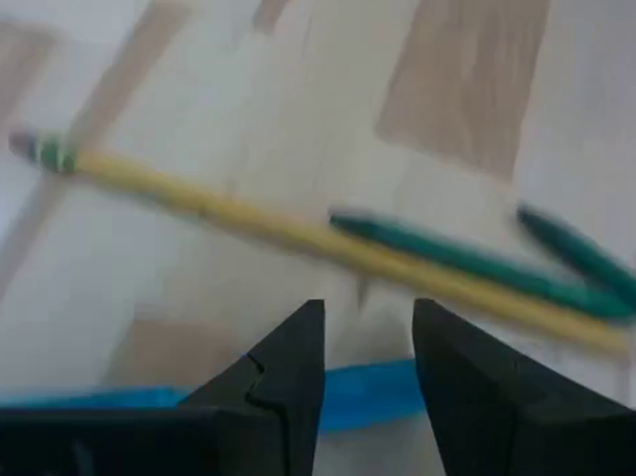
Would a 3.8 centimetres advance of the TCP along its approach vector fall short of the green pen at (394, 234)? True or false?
false
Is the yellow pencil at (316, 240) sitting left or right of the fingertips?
left
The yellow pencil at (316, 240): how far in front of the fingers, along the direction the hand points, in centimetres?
about 1.5 centimetres
